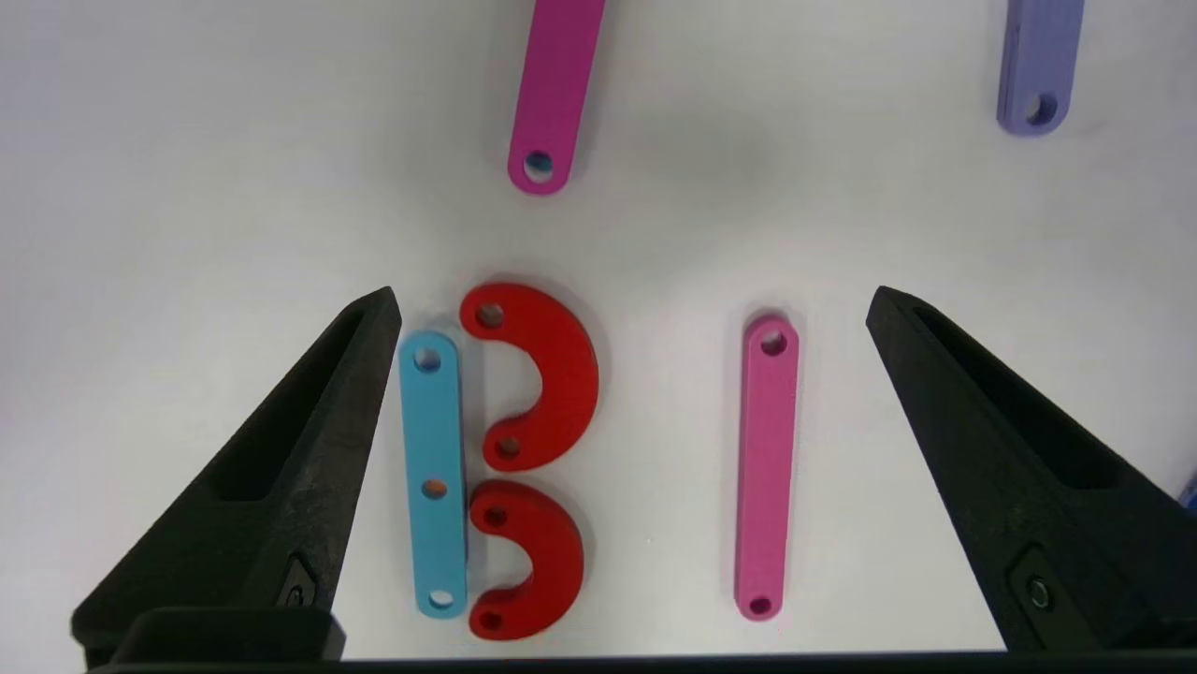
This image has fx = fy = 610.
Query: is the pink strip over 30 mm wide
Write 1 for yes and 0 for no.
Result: 0
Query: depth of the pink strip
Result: About 223 mm.
